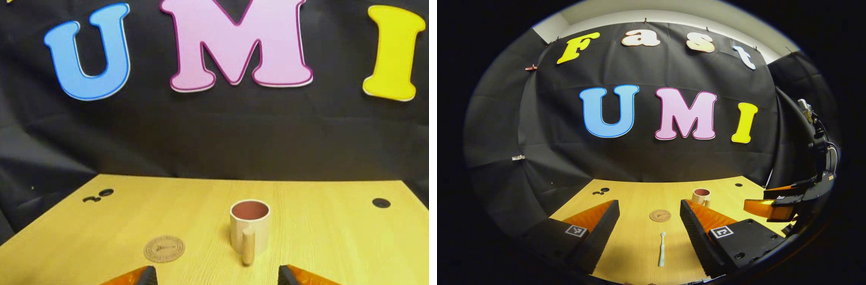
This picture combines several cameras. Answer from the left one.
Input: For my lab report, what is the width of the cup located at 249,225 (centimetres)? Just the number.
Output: 6.8
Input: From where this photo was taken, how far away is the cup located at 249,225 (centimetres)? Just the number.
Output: 40.6
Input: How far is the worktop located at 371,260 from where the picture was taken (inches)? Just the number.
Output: 14.0
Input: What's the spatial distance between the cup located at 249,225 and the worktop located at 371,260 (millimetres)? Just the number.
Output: 260
